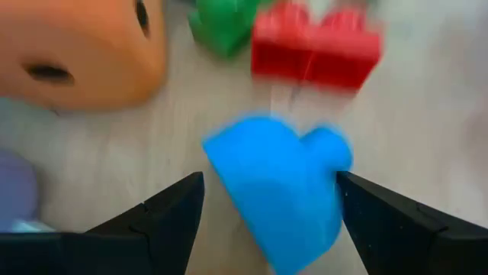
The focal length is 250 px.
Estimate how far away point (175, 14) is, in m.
0.164
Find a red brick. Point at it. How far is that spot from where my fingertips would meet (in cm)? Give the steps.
Where the fingertips would meet: pixel (269, 181), depth ≈ 10.9 cm
Red brick: pixel (316, 50), depth ≈ 12.4 cm
Forward = object depth − fingertip depth = 12.4 − 10.9 = 1.5 cm
Right of the fingertips ≈ 2.6 cm
Down from the fingertips ≈ -6.4 cm
Total distance = √(forward² + right² + down²) = √(1.5² + 2.6² + (-6.4)²) = 7.1 cm
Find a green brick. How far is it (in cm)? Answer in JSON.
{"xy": [225, 27], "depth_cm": 13.5}
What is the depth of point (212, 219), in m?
0.126
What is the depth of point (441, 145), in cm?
13.3
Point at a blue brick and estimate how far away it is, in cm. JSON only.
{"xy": [282, 190], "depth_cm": 9.6}
